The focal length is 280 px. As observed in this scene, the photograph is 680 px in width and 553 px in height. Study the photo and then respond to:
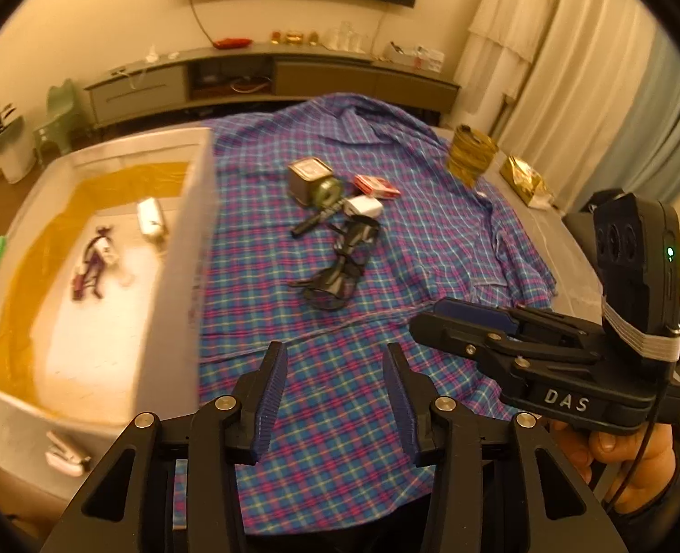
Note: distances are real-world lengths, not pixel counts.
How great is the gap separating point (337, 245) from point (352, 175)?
5.94 inches

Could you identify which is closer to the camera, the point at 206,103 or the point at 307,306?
the point at 307,306

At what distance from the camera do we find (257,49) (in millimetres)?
1078

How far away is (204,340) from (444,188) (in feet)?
1.458

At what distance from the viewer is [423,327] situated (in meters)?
0.145

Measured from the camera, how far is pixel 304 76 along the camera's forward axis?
47.11 inches

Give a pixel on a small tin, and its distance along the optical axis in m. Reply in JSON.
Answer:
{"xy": [307, 177], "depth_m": 0.338}

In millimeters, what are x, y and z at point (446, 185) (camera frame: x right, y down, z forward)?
(191, -163, 458)

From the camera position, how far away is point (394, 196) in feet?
1.332

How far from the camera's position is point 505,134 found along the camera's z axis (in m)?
1.594

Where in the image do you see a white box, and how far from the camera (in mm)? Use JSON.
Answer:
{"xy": [186, 248], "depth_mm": 198}

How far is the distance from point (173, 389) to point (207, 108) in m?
1.768

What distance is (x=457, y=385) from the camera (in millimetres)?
258

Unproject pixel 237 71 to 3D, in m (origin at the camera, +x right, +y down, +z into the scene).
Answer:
(-0.621, -1.263, 1.302)

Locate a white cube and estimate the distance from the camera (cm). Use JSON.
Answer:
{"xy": [365, 206], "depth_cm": 36.3}

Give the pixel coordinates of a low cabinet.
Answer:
(267, 79)

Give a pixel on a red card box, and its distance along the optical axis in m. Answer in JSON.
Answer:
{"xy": [377, 186], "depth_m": 0.377}

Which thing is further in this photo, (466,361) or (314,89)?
(314,89)

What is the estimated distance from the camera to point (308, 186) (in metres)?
0.342

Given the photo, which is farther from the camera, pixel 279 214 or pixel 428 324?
pixel 279 214

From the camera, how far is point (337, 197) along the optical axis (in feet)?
1.219

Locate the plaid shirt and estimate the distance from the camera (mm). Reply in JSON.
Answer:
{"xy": [427, 230], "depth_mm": 384}

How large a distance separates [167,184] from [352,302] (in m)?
0.276
